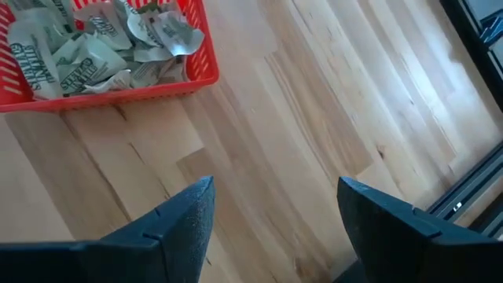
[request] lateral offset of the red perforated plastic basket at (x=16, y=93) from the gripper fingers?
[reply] 0.184 meters left
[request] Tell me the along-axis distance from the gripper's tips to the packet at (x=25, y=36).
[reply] 0.099 meters
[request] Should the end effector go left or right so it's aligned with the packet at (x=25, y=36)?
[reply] left
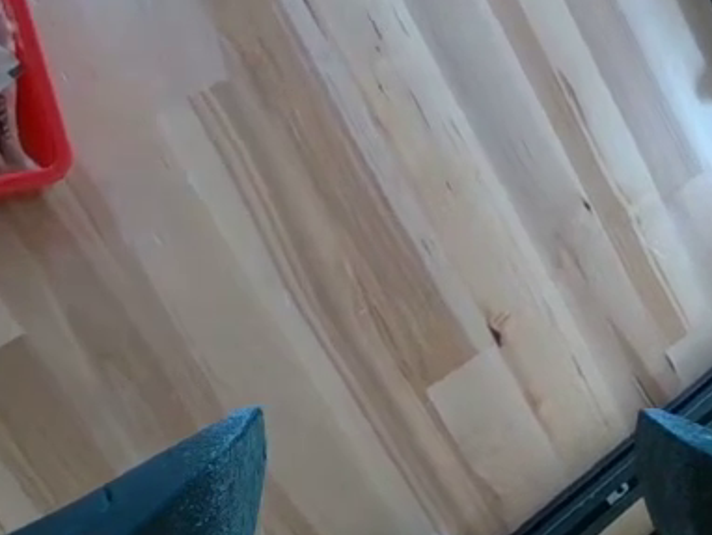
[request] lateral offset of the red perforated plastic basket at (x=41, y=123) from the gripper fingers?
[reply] 0.145 meters left
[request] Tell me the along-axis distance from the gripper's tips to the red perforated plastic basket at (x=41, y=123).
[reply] 0.141 meters
